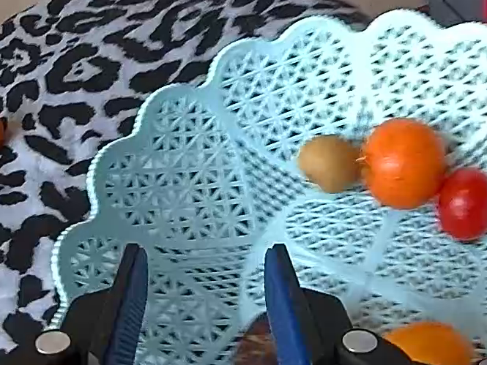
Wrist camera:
### From the viewpoint of someone facing the lens, which side is the brown fruit @ (326, 159) on when compared to the tomato @ (469, 189), left or right?
Right.

### If this photo were flipped left-to-right, would the brown fruit @ (326, 159) appear to the right or left of the tomato @ (469, 189)?
Right.

